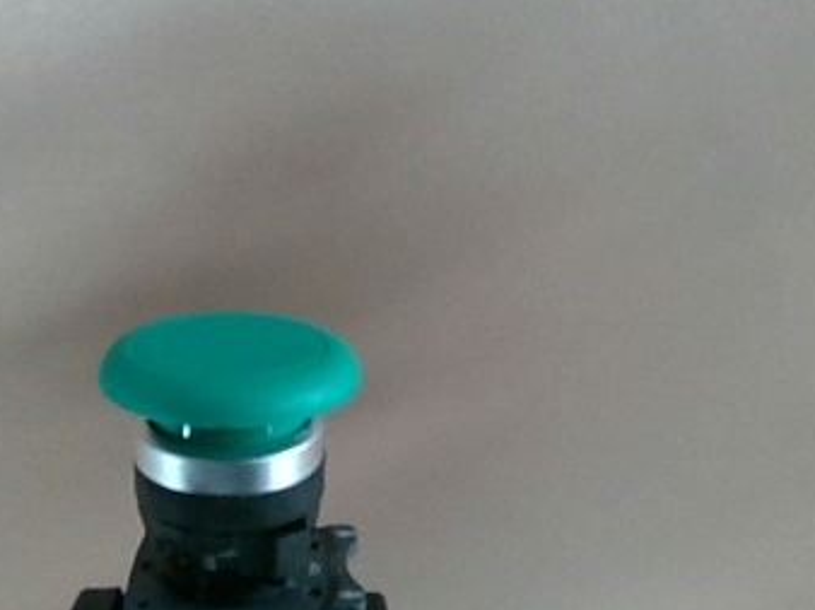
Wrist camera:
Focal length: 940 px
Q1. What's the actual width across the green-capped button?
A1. ~3.9 centimeters

